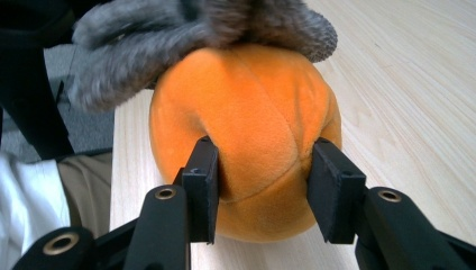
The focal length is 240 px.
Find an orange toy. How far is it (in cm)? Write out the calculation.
Position in the image: (247, 95)
Edges: (245, 44), (245, 240)
Size in the image = 240 - 44 = 196 px
Actual size ≈ 7.8 cm
Depth = focal length · actual size / size in the image = 240 · 7.8 / 196 = 9.6 cm
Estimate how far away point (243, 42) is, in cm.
9.9
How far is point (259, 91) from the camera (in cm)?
9.1
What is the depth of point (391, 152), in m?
0.227
